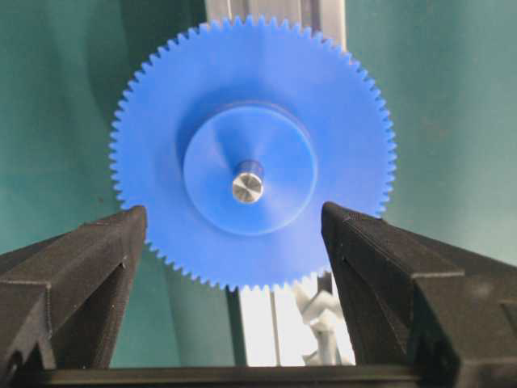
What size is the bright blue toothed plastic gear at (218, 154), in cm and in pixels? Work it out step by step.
Actual size ≈ 12.0 cm
Endpoints: (113, 162), (393, 142)
Size in pixels = √((393 − 113)² + (162 − 142)²) = 281 px
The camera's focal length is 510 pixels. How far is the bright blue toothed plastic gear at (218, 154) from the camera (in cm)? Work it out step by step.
Depth = focal length × actual size ÷ size in pixels = 510 × 12.0 ÷ 281 = 21.8 cm
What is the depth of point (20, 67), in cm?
26.4
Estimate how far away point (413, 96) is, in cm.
25.8
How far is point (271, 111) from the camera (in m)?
0.203
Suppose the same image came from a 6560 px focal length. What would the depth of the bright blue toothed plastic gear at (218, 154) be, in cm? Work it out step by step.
Depth = focal length × actual size ÷ size in pixels = 6560 × 12.0 ÷ 281 = 280.1 cm
